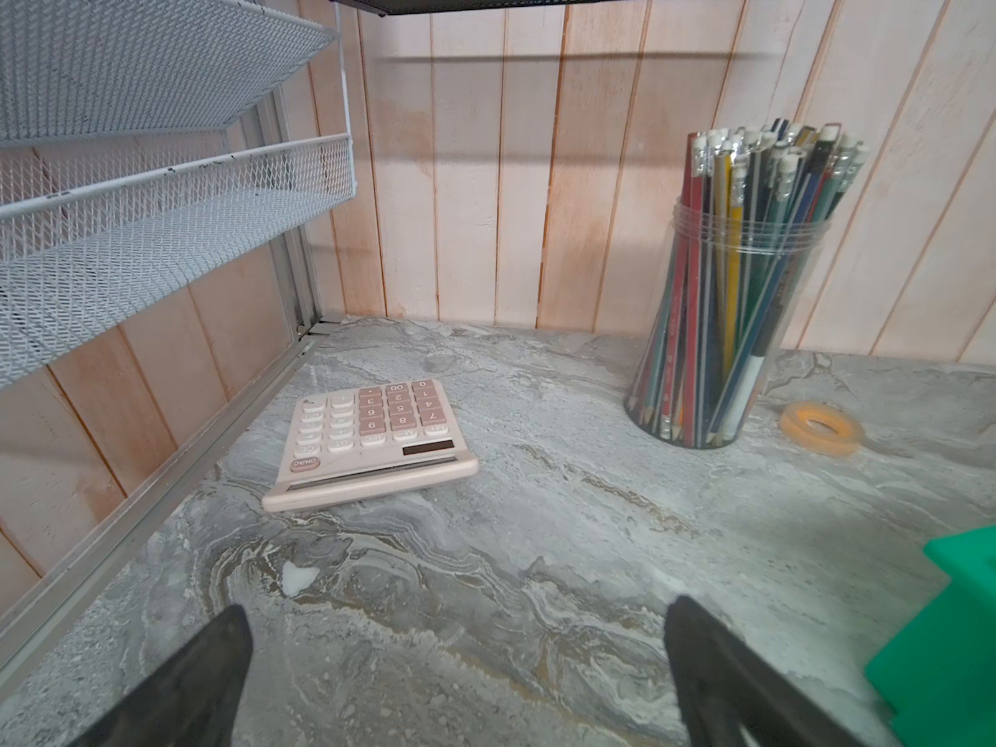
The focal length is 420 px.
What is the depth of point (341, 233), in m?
0.48
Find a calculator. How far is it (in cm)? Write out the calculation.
Position in the image: (371, 439)
Endpoints: (282, 457), (457, 425)
Size in the image = √((457 − 282)² + (457 − 425)²) = 178 px
Physical size ≈ 12.1 cm
Depth = focal length × physical size / size in the image = 420 × 12.1 / 178 = 28.6 cm
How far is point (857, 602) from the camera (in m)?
0.22
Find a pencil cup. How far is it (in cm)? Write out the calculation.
Position in the image: (737, 266)
Endpoints: (691, 447), (750, 220)
Size in the image = √((750 − 691)² + (447 − 220)²) = 235 px
Physical size ≈ 14.8 cm
Depth = focal length × physical size / size in the image = 420 × 14.8 / 235 = 26.5 cm
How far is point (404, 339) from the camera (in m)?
0.46
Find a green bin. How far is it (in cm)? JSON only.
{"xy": [949, 691], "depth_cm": 15.3}
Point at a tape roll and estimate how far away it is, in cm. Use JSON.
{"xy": [815, 426], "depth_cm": 31.2}
